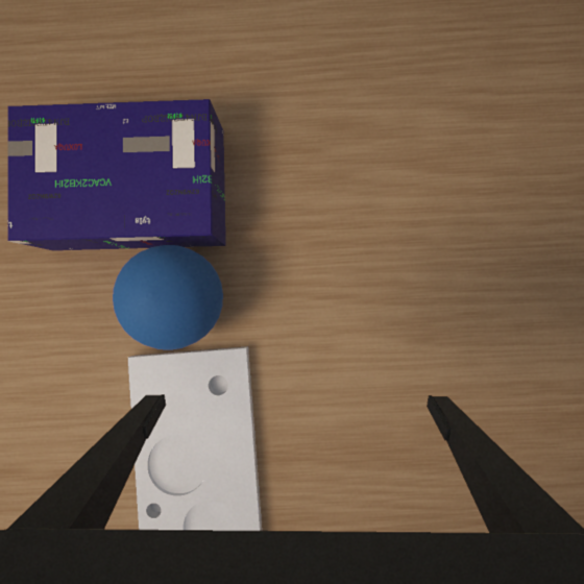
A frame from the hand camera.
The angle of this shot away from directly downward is 2°.
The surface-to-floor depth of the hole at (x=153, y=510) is 0.8 cm.
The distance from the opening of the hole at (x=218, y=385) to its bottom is 0.8 cm.
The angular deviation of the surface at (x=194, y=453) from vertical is 90°.
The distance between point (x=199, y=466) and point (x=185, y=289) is 13.5 cm.
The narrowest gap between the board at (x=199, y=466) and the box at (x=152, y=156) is 7.4 cm.
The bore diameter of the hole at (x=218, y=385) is 1.4 cm.
